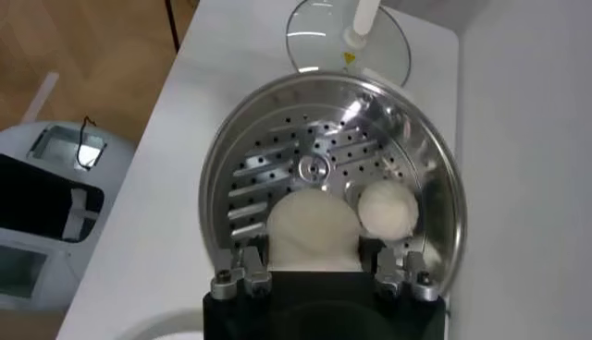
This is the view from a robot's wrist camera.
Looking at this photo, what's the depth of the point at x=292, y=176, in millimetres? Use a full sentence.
The point at x=292, y=176 lies at roughly 391 millimetres from the camera.
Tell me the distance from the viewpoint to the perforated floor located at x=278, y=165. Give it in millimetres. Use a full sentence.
The perforated floor located at x=278, y=165 has a depth from the camera of 391 millimetres.
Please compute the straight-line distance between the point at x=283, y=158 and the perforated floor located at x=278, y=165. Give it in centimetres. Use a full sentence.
The direct distance between the point at x=283, y=158 and the perforated floor located at x=278, y=165 works out to 1.2 centimetres.
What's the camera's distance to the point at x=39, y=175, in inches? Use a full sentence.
The depth of the point at x=39, y=175 is 30.9 inches.
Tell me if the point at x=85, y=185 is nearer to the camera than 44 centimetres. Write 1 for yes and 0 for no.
0
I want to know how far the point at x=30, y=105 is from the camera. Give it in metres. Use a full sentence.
The range from the camera to the point at x=30, y=105 is 1.201 metres.
